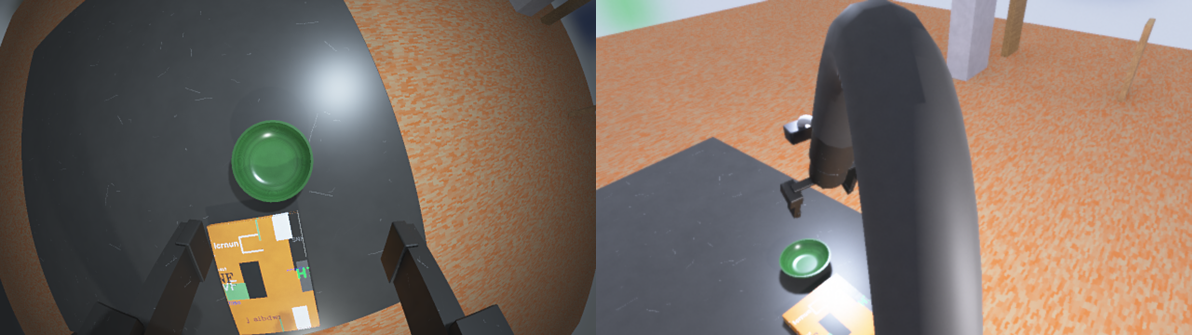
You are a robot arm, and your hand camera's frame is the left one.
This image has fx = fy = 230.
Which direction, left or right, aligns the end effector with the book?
For alignment with the book, the direction of travel is left.

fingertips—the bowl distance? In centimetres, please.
From the fingertips, the distance to the bowl comes to 19.9 cm.

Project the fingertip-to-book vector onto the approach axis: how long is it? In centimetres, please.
To be level with the book, the gripper must still advance 11.4 cm.

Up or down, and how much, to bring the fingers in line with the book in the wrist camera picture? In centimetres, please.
On the wrist cam picture, the book is away from where the fingers aim, vertically, by 17.0 cm down.

